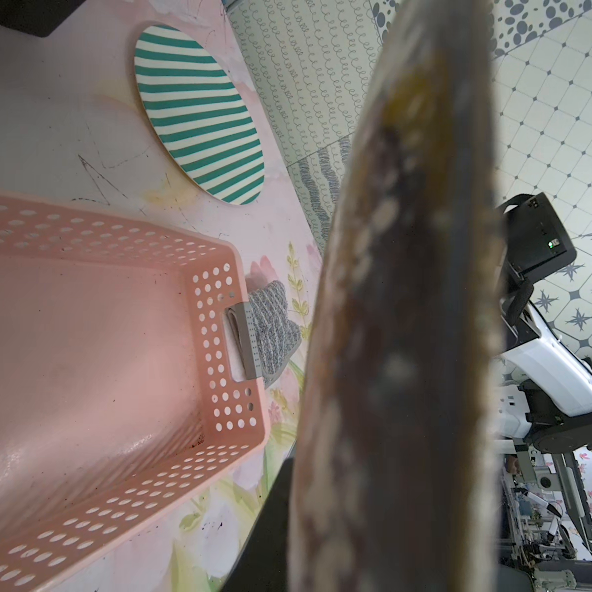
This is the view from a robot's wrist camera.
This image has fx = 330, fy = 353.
The gap from the gripper tips to the pink perforated basket at pixel (57, 408) is around 10.8 inches.
